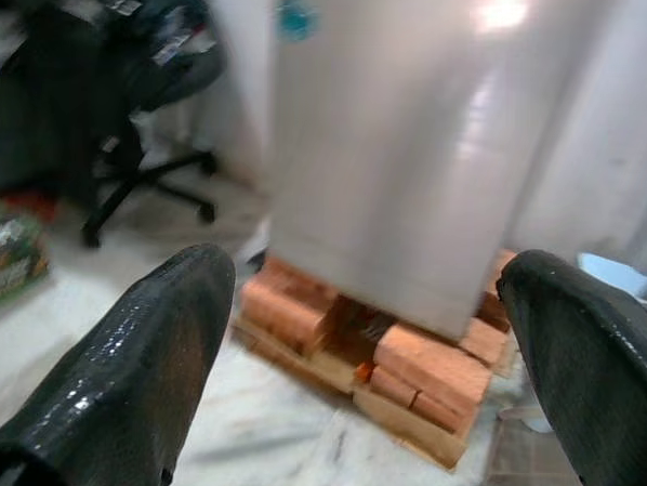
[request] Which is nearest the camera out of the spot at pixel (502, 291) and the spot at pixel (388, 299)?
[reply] the spot at pixel (502, 291)
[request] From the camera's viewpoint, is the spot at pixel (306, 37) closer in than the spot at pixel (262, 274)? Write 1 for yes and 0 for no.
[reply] 1
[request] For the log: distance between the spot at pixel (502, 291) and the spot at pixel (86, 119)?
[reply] 1.013 meters
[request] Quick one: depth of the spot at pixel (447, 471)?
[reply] 0.825 meters
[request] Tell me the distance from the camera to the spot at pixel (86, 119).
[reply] 0.920 meters
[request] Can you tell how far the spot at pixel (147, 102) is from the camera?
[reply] 0.991 meters
